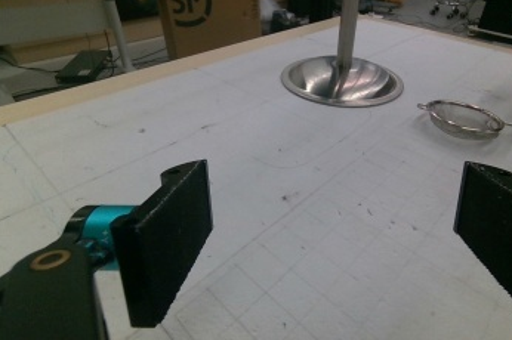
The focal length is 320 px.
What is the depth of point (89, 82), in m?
1.763
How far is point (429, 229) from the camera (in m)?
0.210
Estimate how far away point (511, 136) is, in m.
0.310
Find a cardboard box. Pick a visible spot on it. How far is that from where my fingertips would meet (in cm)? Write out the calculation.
Where the fingertips would meet: at (329, 183), depth ≈ 11.4 cm
Cardboard box: at (209, 12), depth ≈ 170.9 cm
Forward = object depth - fingertip depth = 170.9 - 11.4 = 159.5 cm
Right of the fingertips ≈ -50.6 cm
Down from the fingertips ≈ -81.1 cm
Distance = √(forward² + right² + down²) = √(159.5² + (-50.6)² + (-81.1)²) = 186.0 cm
